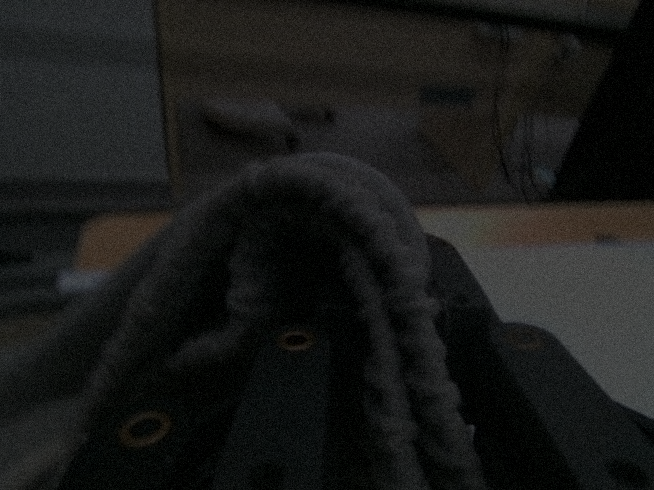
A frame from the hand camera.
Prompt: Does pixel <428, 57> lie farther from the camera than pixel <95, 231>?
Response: yes

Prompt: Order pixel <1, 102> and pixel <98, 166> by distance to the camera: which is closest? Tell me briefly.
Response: From the camera's viewpoint, the closer of pixel <1, 102> and pixel <98, 166> is pixel <1, 102>.

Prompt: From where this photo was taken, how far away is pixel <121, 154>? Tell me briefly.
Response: Measured from the camera, pixel <121, 154> is 1.3 meters away.

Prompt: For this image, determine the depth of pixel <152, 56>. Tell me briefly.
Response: The range from the camera to pixel <152, 56> is 1.1 meters.

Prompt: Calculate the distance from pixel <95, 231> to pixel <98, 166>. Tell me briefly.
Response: The direct distance between pixel <95, 231> and pixel <98, 166> works out to 1.1 meters.

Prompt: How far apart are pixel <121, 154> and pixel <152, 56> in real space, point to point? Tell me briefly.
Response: A straight line from pixel <121, 154> to pixel <152, 56> would be 0.3 meters long.

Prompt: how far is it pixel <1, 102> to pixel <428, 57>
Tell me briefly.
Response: distance from pixel <1, 102> to pixel <428, 57> is roughly 1.2 meters

